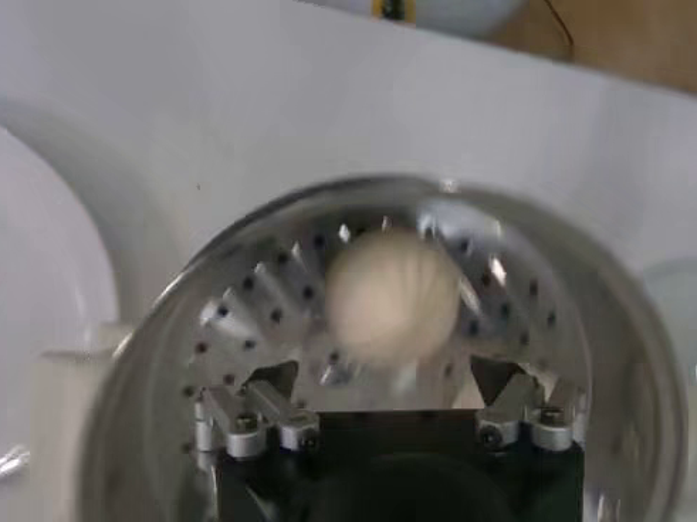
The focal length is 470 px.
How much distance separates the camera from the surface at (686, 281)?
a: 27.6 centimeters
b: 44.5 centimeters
b
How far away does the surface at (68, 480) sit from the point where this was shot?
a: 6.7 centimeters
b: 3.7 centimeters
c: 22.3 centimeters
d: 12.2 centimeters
c
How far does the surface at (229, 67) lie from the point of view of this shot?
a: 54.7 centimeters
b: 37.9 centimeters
b
